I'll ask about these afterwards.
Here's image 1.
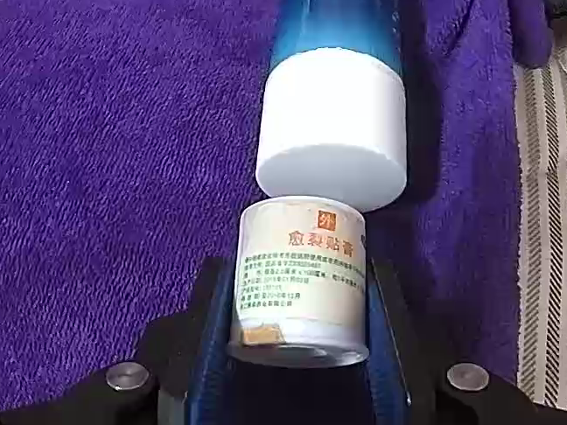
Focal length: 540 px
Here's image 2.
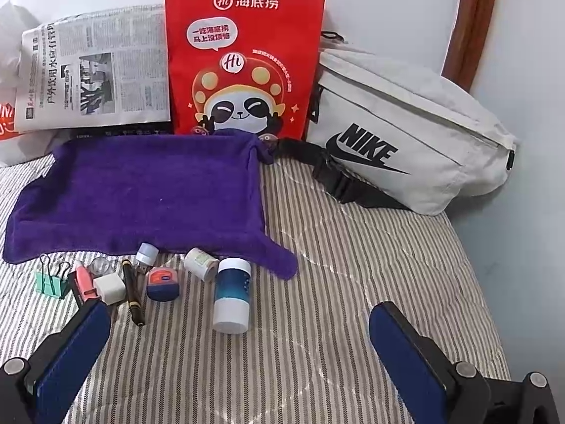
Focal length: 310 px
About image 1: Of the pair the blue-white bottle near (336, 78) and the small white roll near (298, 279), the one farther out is the blue-white bottle.
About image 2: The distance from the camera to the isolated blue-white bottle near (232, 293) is 29 centimetres.
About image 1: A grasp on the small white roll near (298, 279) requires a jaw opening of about 3 centimetres.
